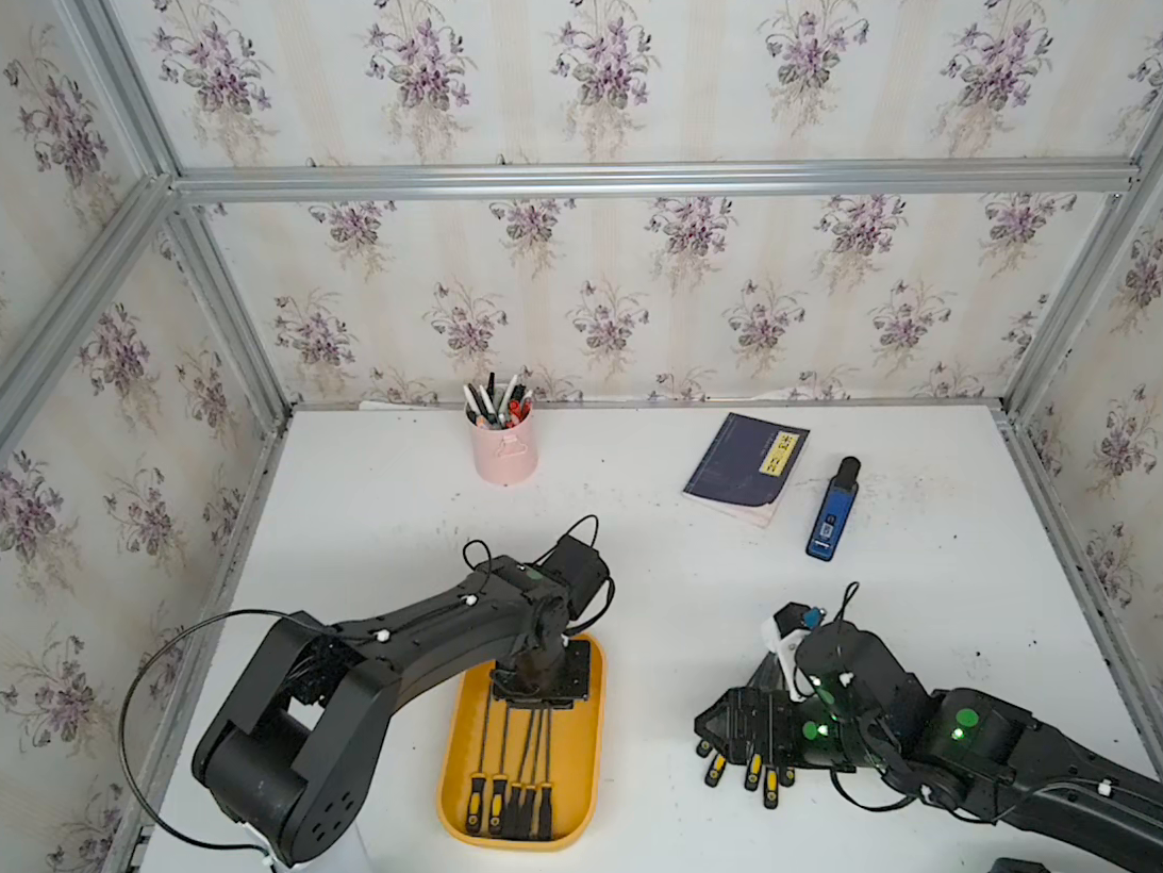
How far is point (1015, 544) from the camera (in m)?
1.069
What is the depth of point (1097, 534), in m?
1.096
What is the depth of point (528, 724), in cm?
89.5
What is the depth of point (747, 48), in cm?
88.2
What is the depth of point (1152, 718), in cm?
96.2
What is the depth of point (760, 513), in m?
1.079
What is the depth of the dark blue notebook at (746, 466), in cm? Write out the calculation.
Actual size: about 12.8 cm
Edges: (708, 448), (785, 483)
Apparent size = sqrt((785 - 708)^2 + (483 - 448)^2) = 85 px
Focal length: about 780 px
Depth = focal length * actual size / apparent size = 780 * 12.8 / 85 = 117.5 cm
